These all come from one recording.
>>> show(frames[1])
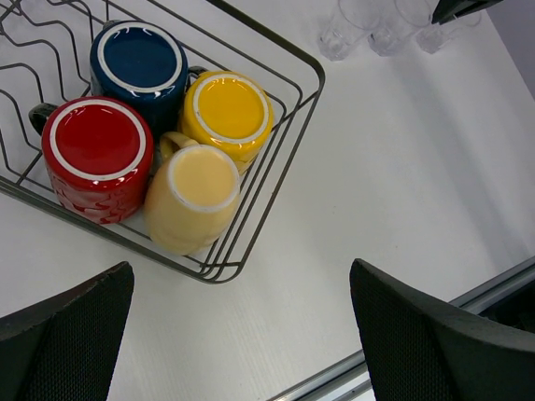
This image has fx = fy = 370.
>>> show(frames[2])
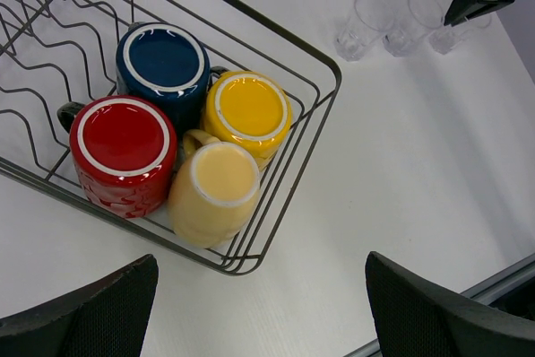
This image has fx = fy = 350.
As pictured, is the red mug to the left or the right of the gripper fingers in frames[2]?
Left.
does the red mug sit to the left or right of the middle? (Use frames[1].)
Left.
